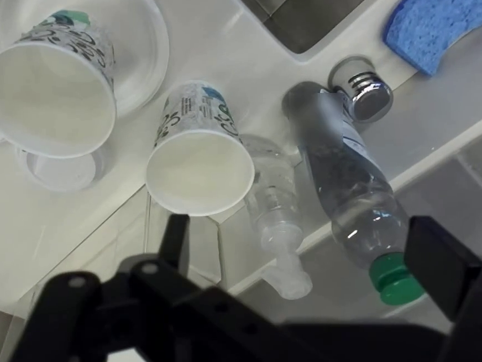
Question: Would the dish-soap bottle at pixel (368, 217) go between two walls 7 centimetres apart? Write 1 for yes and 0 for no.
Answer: 1

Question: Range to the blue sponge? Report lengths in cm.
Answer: around 35 centimetres

